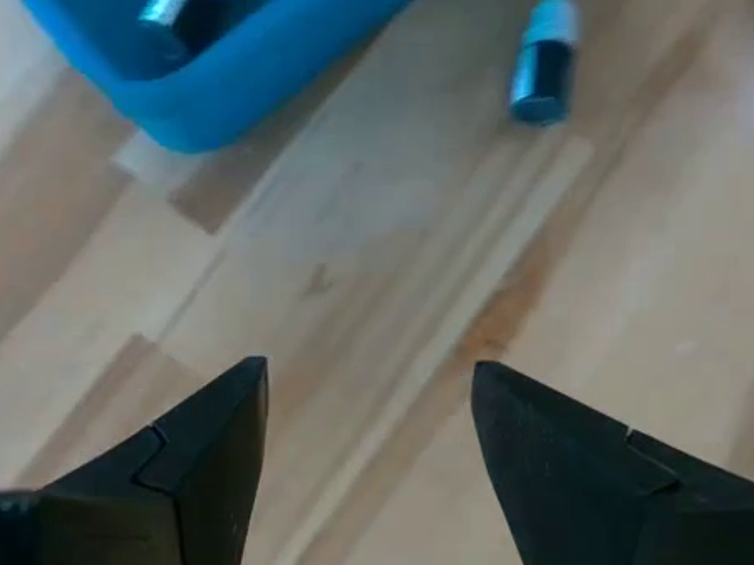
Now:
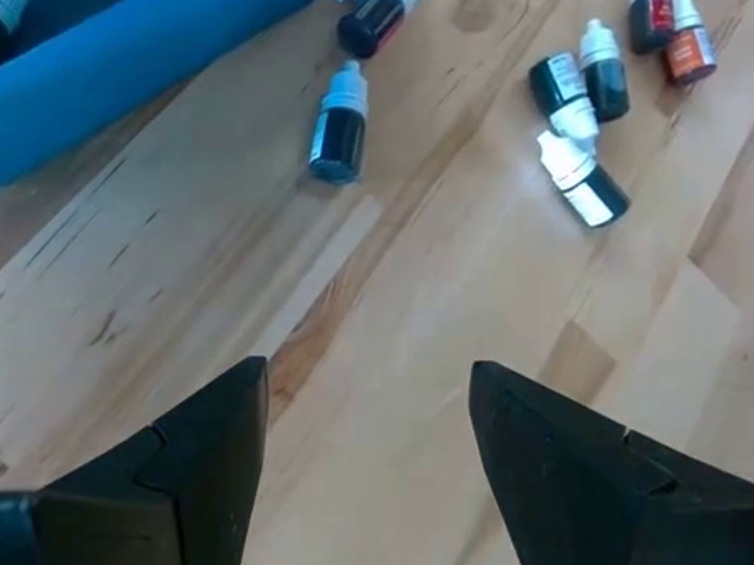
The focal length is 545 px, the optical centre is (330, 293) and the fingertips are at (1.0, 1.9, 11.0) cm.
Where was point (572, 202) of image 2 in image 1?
out of view
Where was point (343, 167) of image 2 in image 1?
[553, 104]
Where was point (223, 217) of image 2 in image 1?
[425, 167]
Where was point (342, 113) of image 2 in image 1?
[550, 45]
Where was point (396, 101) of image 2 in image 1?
[608, 22]
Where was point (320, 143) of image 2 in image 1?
[524, 82]
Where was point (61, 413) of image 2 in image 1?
[282, 360]
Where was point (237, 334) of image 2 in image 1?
[445, 284]
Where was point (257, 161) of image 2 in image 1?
[457, 107]
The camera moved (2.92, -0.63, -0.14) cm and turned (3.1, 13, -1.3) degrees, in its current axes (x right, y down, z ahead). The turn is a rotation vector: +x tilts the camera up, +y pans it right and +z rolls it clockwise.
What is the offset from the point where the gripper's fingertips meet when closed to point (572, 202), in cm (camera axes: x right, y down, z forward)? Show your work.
Match in image 1: out of view, so can't triangulate
Depth by eye ≈ 23.9 cm
Right of the camera = (x - centre x) × depth / focal length = (572 - 330) × 23.9 / 545 = 10.6 cm
Down from the camera = (y - centre y) × depth / focal length = (202 - 293) × 23.9 / 545 = -4.0 cm
From the fingertips = (right, down, depth) - fingertips = (10.6, -4.0, 23.9) - (1.0, 1.9, 11.0) = (9.6, -5.9, 12.9) cm
If I closed now, would that point be between the fingertips? no
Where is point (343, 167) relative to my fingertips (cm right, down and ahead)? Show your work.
Match in image 1: (553, 104)
Lens distortion: small
With the camera's turn undone = (553, 104) rotated by (-3.1, -13, 1.3) degrees = (420, 151)
Shift in x = 420 - 343 = 77 px
Pixels from centre = 420 - 330 = 90 px
Depth = (focal length × move right - pixels from centre × move ahead) / shift = (545 × 2.92 - 90 × (-0.14)) / 77 = (1591.4 - (-12.6)) / 77 = 1604 / 77 = 20.8 cm
Right of the camera = (x - centre x) × depth / focal length = (343 - 330) × 20.8 / 545 = 0.5 cm
Down from the camera = (y - centre y) × depth / focal length = (167 - 293) × 20.8 / 545 = -4.8 cm
From the fingertips = (right, down, depth) - fingertips = (0.5, -4.8, 20.8) - (1.0, 1.9, 11.0) = (-0.5, -6.7, 9.8) cm
If I closed now, would that point be between the fingertips? no
